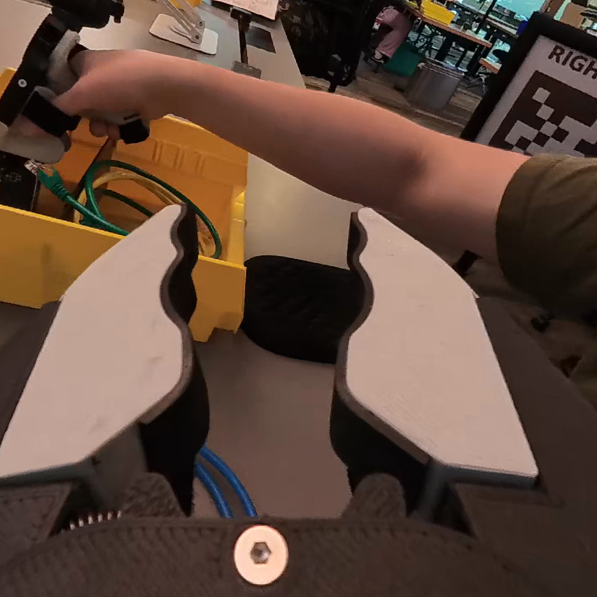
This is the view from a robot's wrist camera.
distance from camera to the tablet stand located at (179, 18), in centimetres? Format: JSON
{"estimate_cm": 100.7}
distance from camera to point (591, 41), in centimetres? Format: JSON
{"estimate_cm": 62.1}
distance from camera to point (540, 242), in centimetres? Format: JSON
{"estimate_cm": 37.2}
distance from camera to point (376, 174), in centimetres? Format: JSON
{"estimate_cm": 40.0}
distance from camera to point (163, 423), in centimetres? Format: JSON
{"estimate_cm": 7.1}
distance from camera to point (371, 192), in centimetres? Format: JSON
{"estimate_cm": 41.6}
